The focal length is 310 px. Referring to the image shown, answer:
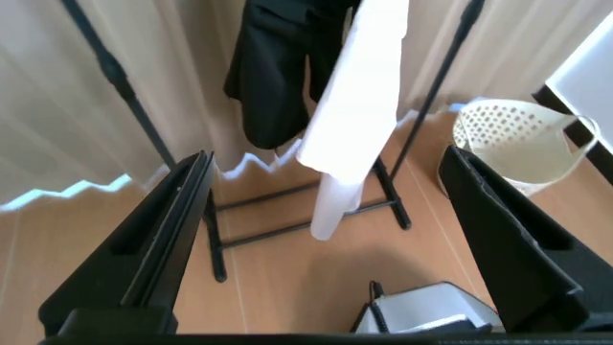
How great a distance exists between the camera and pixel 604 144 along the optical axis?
4.412 feet

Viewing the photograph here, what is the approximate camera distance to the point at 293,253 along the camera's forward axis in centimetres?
121.3

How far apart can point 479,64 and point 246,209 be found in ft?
3.727

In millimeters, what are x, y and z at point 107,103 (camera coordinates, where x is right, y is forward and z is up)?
(-663, 1030, 240)

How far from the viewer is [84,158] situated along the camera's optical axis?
1.203 meters

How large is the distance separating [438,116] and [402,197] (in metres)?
0.531

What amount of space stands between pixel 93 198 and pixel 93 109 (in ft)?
1.539

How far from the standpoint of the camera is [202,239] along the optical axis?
4.056 feet

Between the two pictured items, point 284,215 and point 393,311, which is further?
point 284,215

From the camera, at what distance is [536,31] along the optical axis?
1180 millimetres

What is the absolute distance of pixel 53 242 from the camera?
1.211 m

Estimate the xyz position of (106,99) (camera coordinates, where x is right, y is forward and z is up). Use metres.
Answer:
(-0.657, 1.016, 0.250)

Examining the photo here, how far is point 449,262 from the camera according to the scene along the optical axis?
117.8cm

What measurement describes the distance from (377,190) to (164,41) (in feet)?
3.194

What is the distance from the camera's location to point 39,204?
4.261 ft

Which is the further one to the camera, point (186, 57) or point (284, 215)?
point (284, 215)

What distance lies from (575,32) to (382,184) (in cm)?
98.7

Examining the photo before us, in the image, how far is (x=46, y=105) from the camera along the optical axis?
967 millimetres

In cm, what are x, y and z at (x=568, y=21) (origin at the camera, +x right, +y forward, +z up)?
(101.2, 117.6, 58.8)

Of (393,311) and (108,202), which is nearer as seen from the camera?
(393,311)

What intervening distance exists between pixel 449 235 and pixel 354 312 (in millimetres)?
495
